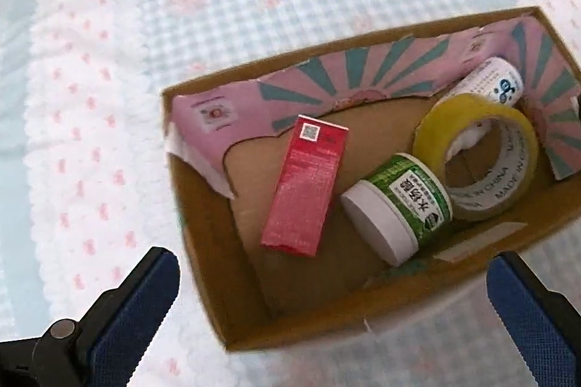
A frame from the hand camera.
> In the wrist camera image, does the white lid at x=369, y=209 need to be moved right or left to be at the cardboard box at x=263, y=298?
Left
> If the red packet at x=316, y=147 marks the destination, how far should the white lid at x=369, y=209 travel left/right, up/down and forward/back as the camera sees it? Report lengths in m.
Left by 0.037m, up by 0.041m, forward by 0.035m
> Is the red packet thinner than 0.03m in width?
No
